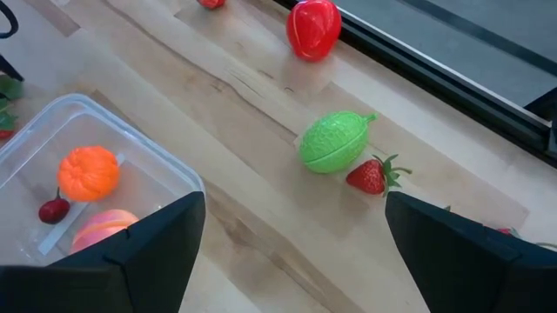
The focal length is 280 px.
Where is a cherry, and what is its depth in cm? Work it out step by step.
Location: (55, 211)
Endpoints: (47, 202), (64, 216)
Size in the image = √((64 − 47)² + (216 − 202)²) = 22 px
True size ≈ 2.0 cm
Depth = focal length × true size ÷ size in the image = 280 × 2.0 ÷ 22 = 25.5 cm
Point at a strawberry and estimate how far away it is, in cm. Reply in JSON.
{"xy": [370, 176], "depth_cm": 24.6}
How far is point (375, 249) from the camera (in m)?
0.250
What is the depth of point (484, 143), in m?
0.279
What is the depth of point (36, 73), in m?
0.344
